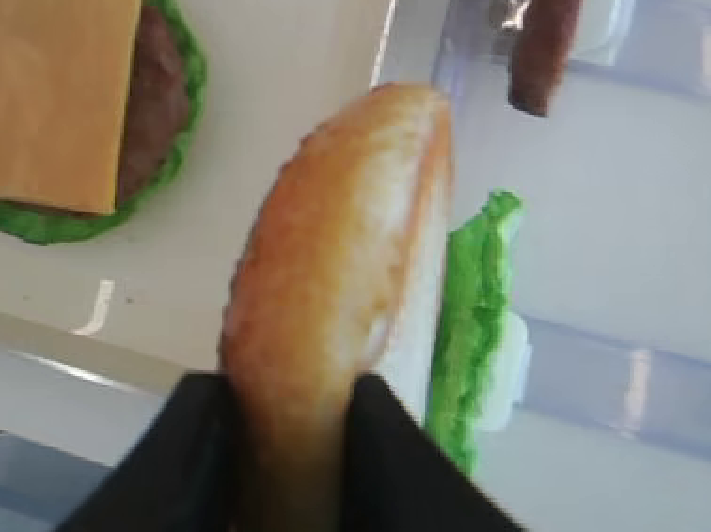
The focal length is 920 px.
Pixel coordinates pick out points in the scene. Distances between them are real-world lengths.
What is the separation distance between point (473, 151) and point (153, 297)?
138 millimetres

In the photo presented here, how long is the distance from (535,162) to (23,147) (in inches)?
7.36

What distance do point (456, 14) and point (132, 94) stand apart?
0.415ft

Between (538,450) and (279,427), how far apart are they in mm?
253

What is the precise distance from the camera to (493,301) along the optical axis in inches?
10.16

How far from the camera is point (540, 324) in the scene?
0.348 meters

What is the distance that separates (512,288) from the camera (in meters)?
0.349

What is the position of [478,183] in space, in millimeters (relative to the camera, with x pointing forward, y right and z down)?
(350, 46, -31)

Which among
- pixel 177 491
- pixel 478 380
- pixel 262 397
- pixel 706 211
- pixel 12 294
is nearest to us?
pixel 177 491

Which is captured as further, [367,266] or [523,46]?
[523,46]

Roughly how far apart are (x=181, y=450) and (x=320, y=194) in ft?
0.130

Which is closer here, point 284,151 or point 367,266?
point 367,266

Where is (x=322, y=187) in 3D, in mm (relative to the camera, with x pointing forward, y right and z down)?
(120, -4, -10)

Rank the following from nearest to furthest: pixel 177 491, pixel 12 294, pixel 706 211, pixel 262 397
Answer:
1. pixel 177 491
2. pixel 262 397
3. pixel 706 211
4. pixel 12 294

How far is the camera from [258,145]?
358mm

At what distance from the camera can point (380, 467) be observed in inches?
3.68

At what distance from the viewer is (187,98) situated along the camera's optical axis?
12.94 inches

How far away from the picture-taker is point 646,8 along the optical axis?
345mm

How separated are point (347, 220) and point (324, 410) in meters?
0.024

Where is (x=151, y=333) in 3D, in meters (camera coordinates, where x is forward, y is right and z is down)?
(0.363, -0.082, 0.027)

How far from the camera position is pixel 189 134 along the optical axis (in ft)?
1.113

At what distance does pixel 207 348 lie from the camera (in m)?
0.360
